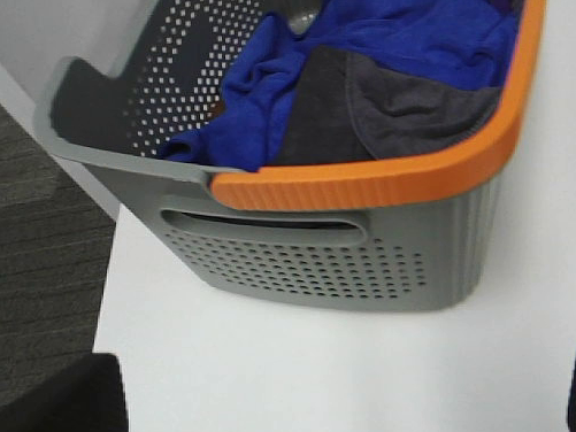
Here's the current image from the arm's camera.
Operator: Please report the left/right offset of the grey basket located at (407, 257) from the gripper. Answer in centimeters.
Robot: Right: 4.0cm.
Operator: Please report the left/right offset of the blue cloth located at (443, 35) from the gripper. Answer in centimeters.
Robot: Right: 8.9cm.
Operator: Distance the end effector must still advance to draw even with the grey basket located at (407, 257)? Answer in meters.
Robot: Approximately 0.206m.
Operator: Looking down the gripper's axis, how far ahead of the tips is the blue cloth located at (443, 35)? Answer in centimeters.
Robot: Approximately 40.8cm.
